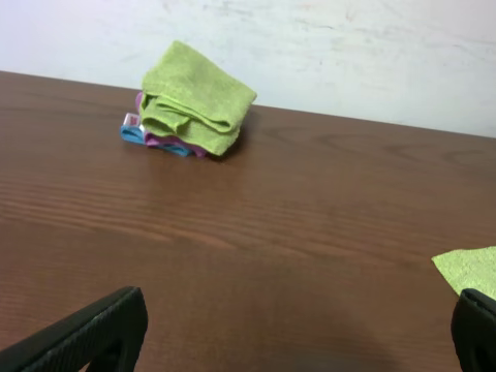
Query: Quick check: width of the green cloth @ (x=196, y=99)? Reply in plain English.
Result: The green cloth @ (x=196, y=99): about 0.131 m.
